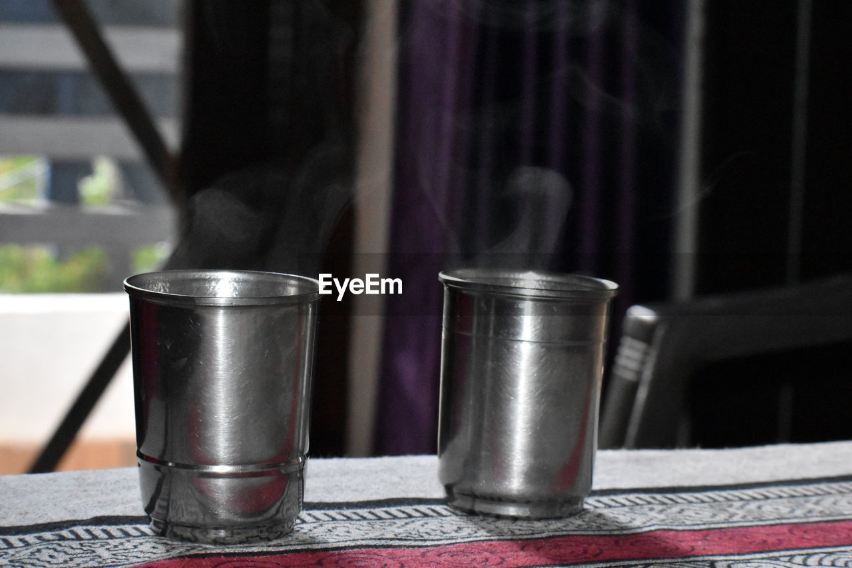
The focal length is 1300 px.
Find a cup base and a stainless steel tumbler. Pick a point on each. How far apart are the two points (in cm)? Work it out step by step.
Cup base: pixel (221, 533), depth ≈ 52.9 cm
Stainless steel tumbler: pixel (221, 401), depth ≈ 51.2 cm
Difference in the image plane ≈ 5.5 cm
Depth difference = 52.9 - 51.2 = 1.7 cm
Total distance = sqrt(difference in the image plane^2 + depth difference^2) = sqrt(5.5^2 + 1.7^2) = 5.8 cm
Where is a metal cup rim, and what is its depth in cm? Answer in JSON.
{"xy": [221, 301], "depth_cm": 50.4}
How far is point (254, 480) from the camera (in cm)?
52.1
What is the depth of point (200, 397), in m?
0.512
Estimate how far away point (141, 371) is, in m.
0.525
